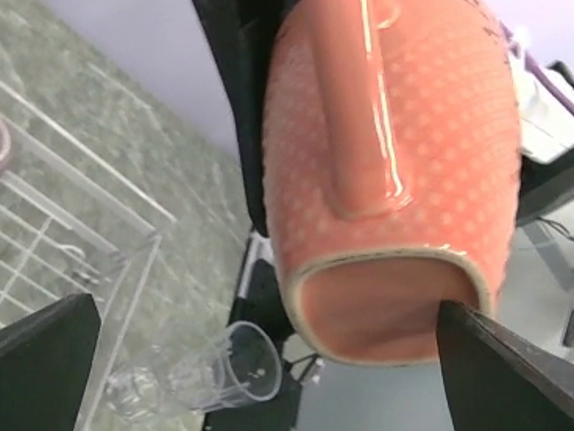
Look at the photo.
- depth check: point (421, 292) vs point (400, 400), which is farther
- Point (400, 400).
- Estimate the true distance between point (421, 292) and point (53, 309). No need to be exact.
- 82 mm.
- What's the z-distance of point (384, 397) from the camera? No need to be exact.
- 912 mm.
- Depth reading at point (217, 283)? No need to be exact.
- 782 mm.
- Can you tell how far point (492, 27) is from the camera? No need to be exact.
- 178 mm.
